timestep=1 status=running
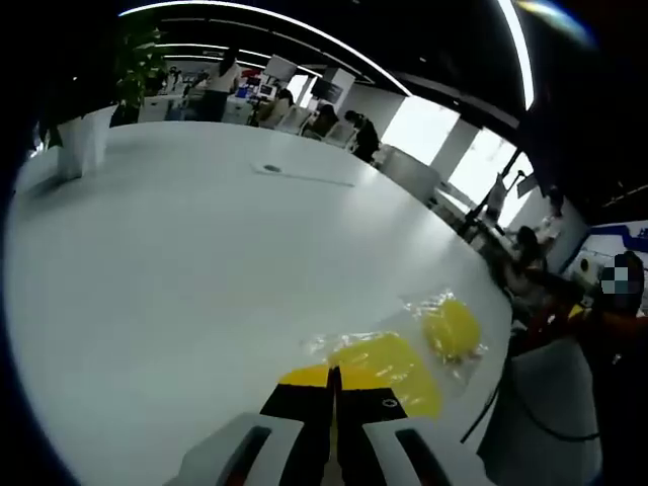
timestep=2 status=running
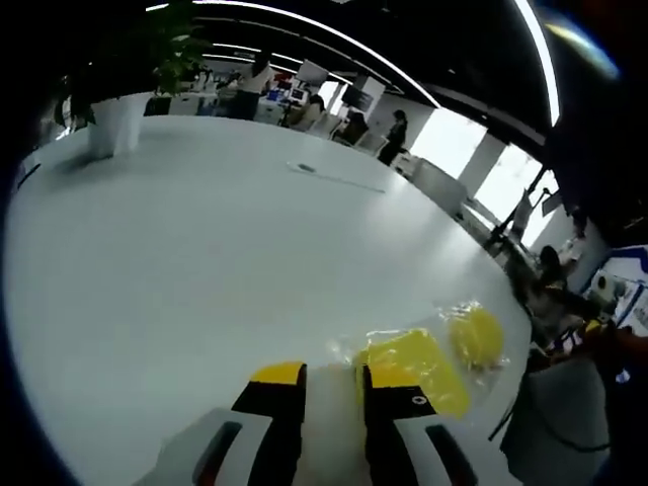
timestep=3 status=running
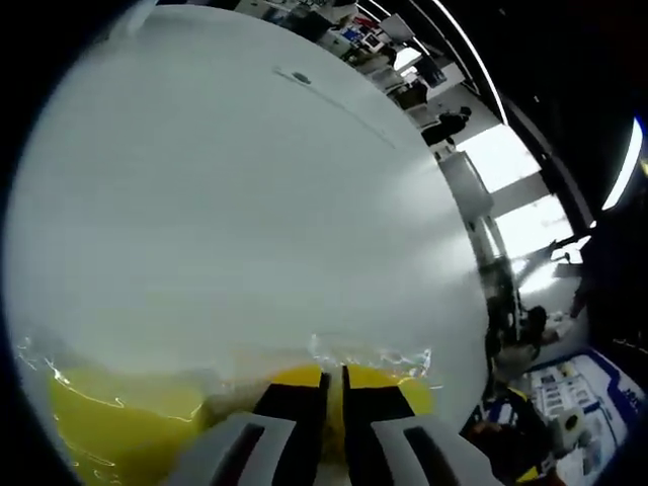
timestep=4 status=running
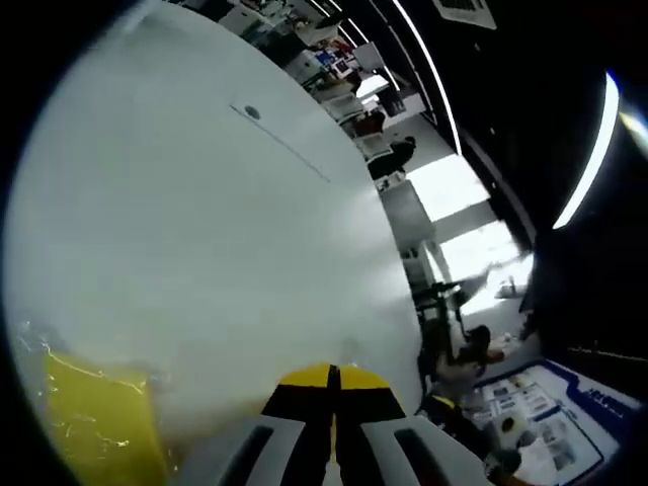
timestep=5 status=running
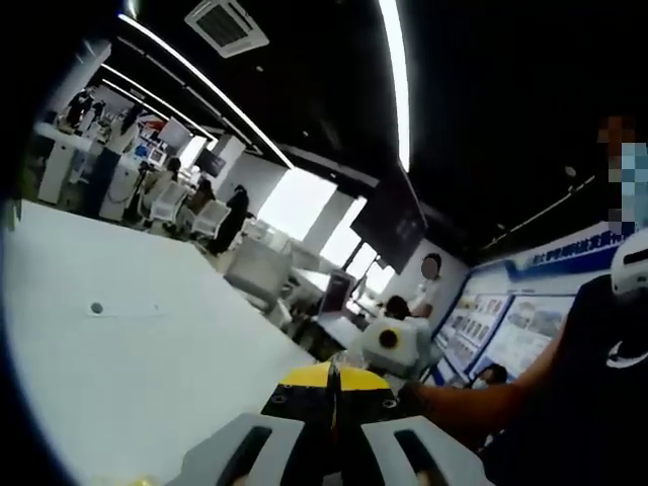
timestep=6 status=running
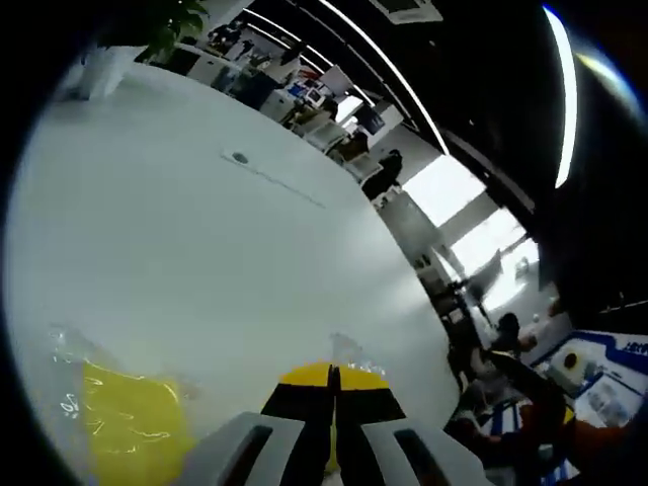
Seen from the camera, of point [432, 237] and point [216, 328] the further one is point [432, 237].
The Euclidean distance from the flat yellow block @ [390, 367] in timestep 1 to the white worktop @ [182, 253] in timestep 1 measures 21.7 cm.
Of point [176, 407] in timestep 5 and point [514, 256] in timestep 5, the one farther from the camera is point [514, 256] in timestep 5.
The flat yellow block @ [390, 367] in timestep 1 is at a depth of 14.0 cm.
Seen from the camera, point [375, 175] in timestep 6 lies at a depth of 324.3 cm.
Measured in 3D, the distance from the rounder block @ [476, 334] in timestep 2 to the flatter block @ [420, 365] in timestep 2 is 12.3 cm.
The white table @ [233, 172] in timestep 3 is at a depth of 13.2 cm.
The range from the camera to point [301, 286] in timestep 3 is 14.4 cm.
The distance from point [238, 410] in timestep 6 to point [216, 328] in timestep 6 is 7.5 cm.
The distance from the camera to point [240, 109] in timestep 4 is 27.2 cm.
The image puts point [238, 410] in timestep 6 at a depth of 13.1 cm.
